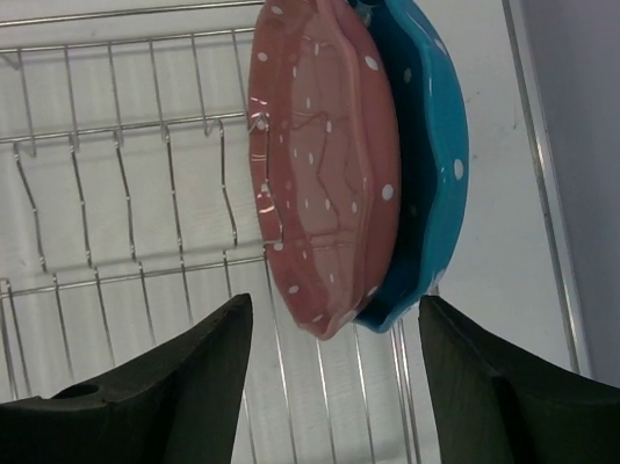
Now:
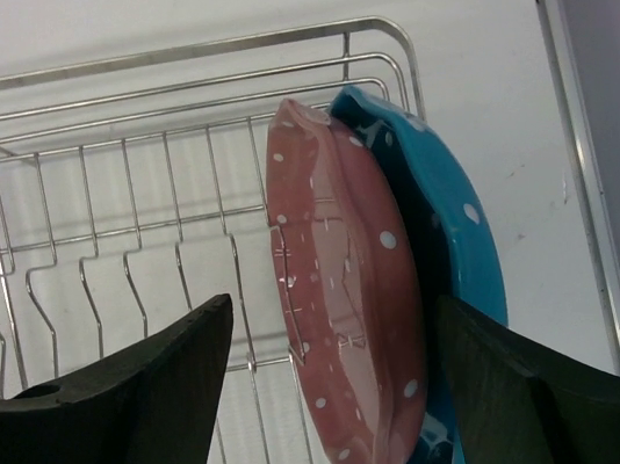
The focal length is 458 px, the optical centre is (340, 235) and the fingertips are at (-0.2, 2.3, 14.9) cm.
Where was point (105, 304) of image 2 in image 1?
[88, 201]
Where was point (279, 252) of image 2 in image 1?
[256, 157]
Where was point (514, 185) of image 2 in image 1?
[470, 110]
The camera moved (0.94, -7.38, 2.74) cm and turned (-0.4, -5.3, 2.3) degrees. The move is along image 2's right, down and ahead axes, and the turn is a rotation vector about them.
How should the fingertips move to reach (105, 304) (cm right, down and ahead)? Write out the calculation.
Same point in image 1: (88, 201)
Lens distortion: small
Without the rotation = (88, 201) rotated by (0.4, 5.3, -2.3) degrees = (139, 208)
Shift in y = 208 - 304 = -96 px
Pixels from centre = 208 - 235 = -27 px
Depth = (focal length × move down - pixels from centre × move ahead) / shift = (458 × (-7.38) - (-27) × 2.74) / (-96) = (-3380.04 - (-73.98)) / (-96) = -3306.06 / (-96) = 34.4 cm
Right of the camera ≈ -17.8 cm
Down from the camera ≈ 5.3 cm
From the fingertips = (right, down, depth) - fingertips = (-17.8, 5.3, 34.4) - (-0.2, 2.3, 14.9) = (-17.6, 3.0, 19.5) cm
Between the fingers? no
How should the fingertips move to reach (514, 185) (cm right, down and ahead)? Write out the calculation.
Same point in image 1: (470, 110)
Lens distortion: small
Without the rotation = (470, 110) rotated by (0.4, 5.3, -2.3) degrees = (512, 96)
Shift in y = 96 - 185 = -89 px
Pixels from centre = 96 - 235 = -139 px
Depth = (focal length × move down - pixels from centre × move ahead) / shift = (458 × (-7.38) - (-139) × 2.74) / (-89) = (-3380.04 - (-380.86)) / (-89) = -2999.18 / (-89) = 33.7 cm
Right of the camera = (x - centre x) × depth / focal length = (514 - 340) × 33.7 / 458 = 12.8 cm
Down from the camera = (y - centre y) × depth / focal length = (185 - 235) × 33.7 / 458 = -3.7 cm
From the fingertips = (right, down, depth) - fingertips = (12.8, -3.7, 33.7) - (-0.2, 2.3, 14.9) = (13.0, -6.0, 18.8) cm
Between the fingers? no
